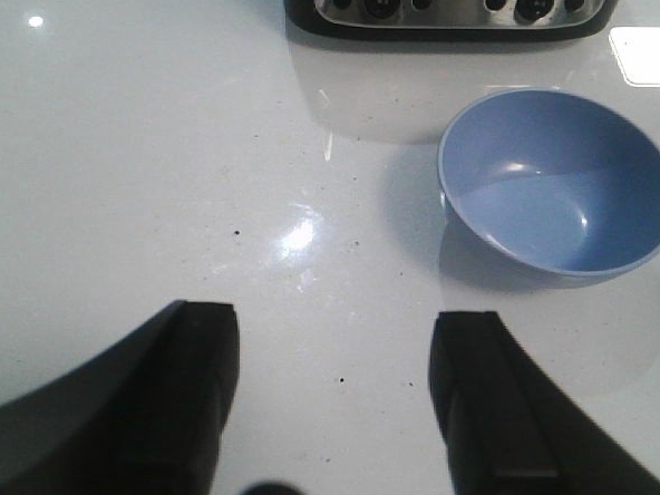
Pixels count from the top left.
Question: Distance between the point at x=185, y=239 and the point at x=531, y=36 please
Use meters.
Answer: 0.303 meters

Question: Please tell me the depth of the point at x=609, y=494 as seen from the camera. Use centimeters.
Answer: 6.8 centimeters

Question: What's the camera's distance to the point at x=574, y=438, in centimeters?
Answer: 7.8 centimeters

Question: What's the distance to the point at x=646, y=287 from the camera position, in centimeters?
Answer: 33.3 centimeters

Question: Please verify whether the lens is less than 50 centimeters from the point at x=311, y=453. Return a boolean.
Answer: True

